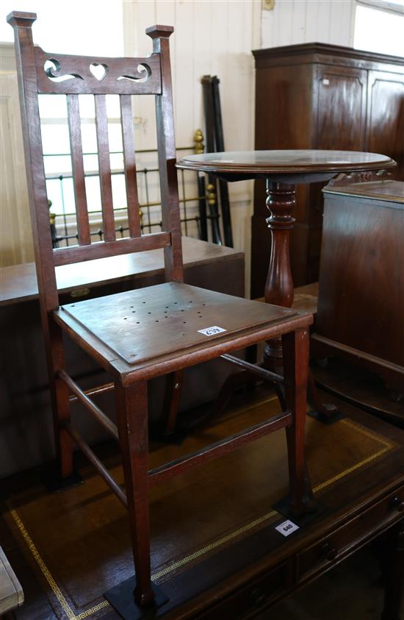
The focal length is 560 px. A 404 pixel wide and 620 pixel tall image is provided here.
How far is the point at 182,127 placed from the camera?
324cm

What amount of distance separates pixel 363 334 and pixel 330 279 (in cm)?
24

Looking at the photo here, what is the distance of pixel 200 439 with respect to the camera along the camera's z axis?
1.67 m

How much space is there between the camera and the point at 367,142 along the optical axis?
357cm

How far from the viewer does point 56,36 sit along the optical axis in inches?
106

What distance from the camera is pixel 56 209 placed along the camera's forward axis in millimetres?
2826

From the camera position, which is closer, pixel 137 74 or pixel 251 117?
pixel 137 74

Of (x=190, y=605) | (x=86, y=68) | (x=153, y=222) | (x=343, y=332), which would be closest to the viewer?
(x=190, y=605)

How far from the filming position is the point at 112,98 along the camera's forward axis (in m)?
3.03

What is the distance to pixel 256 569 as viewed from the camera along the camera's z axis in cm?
118

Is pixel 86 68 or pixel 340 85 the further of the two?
pixel 340 85

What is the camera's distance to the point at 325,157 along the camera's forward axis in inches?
58.7

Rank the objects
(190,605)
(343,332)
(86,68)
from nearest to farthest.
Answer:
(190,605), (86,68), (343,332)

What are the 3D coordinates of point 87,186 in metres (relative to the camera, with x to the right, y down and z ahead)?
(-0.61, -0.66, 2.96)

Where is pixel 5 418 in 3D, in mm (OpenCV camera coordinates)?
(-519, 287, 1474)

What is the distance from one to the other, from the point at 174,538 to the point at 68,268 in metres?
0.87

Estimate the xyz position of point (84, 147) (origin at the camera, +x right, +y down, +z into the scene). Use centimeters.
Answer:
(-61, -85, 292)

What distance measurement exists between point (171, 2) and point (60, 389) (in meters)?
2.42

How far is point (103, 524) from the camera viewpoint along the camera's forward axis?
1344mm

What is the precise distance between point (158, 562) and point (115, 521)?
178 millimetres

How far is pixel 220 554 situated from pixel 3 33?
7.77ft

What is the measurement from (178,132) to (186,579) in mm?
2607

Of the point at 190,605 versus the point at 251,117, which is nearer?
the point at 190,605
